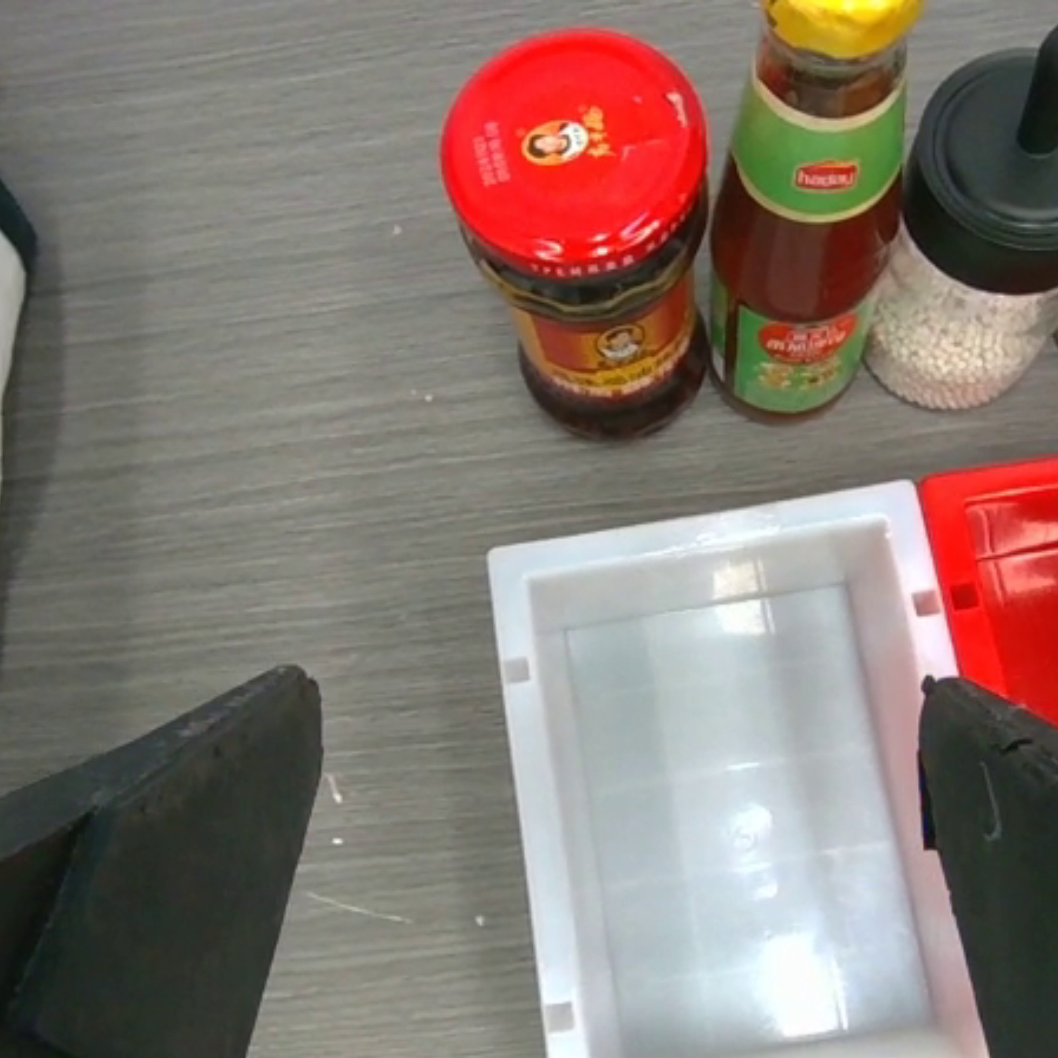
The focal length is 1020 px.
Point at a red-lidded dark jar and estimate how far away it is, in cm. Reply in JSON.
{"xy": [575, 119], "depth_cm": 24.7}
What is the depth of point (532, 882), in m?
0.26
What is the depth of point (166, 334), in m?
0.39
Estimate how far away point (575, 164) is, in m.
0.24
